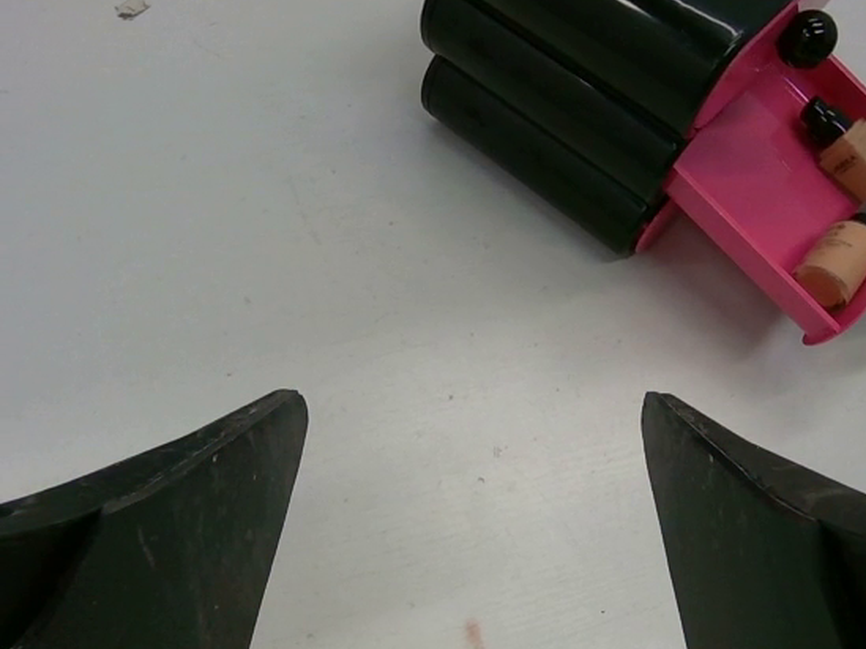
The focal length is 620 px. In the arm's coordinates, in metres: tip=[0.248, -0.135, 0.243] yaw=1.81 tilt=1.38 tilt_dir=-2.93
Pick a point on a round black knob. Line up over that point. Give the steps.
Round black knob: at (808, 41)
Where the gripper would land: (437, 556)
Offset right in the picture: about 0.196 m
Offset up in the picture: about 0.263 m
Picture right, in the arm's axes = (cos(yaw), sin(yaw)) = (cos(1.81), sin(1.81)) = (-0.237, 0.972)
Picture up, in the arm's axes = (-sin(yaw), cos(yaw)) = (-0.972, -0.237)
Move = offset right * picture right + offset up * picture up = 0.196 * (-0.237, 0.972) + 0.263 * (-0.972, -0.237) = (-0.302, 0.128) m
Target = tip + move = (0.248, -0.135) + (-0.302, 0.128) = (-0.054, -0.007) m
Length of the move = sqrt((-0.302)^2 + 0.128^2) = 0.328 m
Lined up before the move (within 0.02 m)? 0.328 >= 0.02, so no
